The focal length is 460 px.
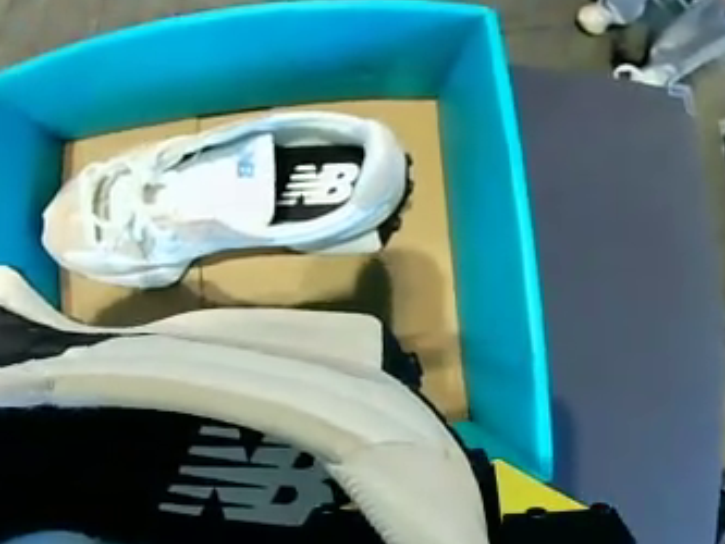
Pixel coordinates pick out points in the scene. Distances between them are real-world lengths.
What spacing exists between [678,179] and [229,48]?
0.457m

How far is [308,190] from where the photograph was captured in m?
0.329

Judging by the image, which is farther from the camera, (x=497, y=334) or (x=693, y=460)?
(x=693, y=460)

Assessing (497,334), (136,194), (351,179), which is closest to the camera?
(136,194)

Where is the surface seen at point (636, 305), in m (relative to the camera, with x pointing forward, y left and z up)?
(0.392, -0.267, -0.032)

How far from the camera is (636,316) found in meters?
0.391

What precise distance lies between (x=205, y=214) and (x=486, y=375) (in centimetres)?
22.1

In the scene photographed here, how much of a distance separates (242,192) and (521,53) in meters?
1.277

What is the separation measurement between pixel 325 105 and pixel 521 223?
21.6cm

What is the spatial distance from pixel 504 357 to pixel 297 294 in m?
0.171

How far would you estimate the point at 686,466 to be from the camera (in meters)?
0.381

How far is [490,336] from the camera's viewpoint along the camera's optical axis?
301 millimetres

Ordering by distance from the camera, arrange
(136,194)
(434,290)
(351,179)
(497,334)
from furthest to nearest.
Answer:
(434,290), (351,179), (497,334), (136,194)

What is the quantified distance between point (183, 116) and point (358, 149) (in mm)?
164

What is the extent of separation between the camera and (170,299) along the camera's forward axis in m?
0.359

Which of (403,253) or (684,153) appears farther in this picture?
(684,153)

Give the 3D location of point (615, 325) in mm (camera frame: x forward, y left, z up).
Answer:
(388, -239, -50)

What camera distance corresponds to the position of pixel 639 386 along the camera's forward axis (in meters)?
0.385

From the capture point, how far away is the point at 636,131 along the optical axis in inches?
16.12

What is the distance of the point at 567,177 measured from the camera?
399mm

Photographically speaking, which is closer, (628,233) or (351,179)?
(351,179)

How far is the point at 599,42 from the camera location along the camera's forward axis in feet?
4.203

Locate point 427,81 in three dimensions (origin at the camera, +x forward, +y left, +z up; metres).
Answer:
(0.349, -0.047, 0.156)
